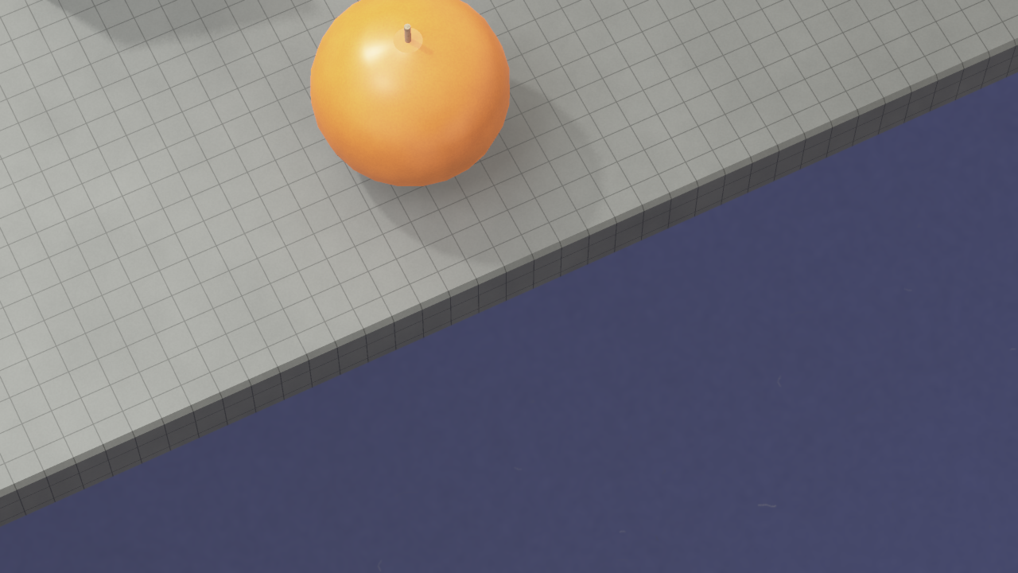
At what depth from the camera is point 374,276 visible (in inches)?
47.06

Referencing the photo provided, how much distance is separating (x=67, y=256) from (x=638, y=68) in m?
0.240

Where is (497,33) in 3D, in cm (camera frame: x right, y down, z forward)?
(-0.5, -10.3, 124.3)

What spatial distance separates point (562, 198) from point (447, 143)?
0.068 metres

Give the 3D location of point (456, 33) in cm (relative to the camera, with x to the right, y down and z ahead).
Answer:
(-2.0, -9.6, 116.4)

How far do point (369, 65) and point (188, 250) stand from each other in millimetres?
109

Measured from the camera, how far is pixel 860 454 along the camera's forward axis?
1.994 m

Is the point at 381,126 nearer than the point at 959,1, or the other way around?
the point at 381,126

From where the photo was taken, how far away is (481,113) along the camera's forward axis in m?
1.167

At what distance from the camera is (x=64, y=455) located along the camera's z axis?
45.75 inches

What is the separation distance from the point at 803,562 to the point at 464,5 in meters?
0.856

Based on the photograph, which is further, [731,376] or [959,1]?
[731,376]

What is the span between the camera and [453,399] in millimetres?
2009

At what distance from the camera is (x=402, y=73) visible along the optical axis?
45.45 inches

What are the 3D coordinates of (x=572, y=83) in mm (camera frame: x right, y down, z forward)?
(25, -82, 1233)

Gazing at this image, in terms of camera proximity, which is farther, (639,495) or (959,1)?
(639,495)

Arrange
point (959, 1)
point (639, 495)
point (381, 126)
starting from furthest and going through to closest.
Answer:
point (639, 495)
point (959, 1)
point (381, 126)

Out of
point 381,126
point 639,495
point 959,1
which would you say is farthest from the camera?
point 639,495

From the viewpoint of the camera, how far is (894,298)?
2.042m

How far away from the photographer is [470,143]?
1171 millimetres

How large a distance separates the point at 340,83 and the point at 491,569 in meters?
0.838

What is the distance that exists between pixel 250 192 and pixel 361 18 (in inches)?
3.55

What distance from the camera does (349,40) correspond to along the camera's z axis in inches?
45.86
